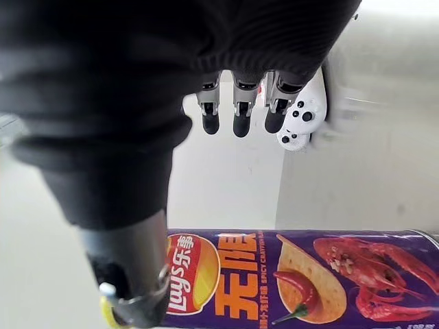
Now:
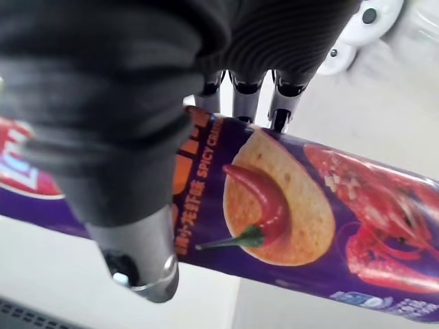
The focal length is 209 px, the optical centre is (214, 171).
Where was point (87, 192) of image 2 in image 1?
on the gripper
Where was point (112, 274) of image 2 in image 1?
on the gripper
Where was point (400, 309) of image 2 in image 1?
out of view
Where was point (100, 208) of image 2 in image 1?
on the gripper
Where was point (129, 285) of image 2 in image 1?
on the gripper
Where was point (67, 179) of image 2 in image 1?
on the gripper
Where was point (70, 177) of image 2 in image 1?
on the gripper
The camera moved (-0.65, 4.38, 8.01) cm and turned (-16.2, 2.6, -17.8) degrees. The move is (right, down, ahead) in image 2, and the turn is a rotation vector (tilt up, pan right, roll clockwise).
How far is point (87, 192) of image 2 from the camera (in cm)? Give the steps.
Match in image 1: it moves with the camera, so can't triangulate
Depth by eye ≈ 5.2 cm
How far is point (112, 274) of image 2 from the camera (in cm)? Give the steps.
Match in image 1: it moves with the camera, so can't triangulate
Depth by eye ≈ 6.8 cm
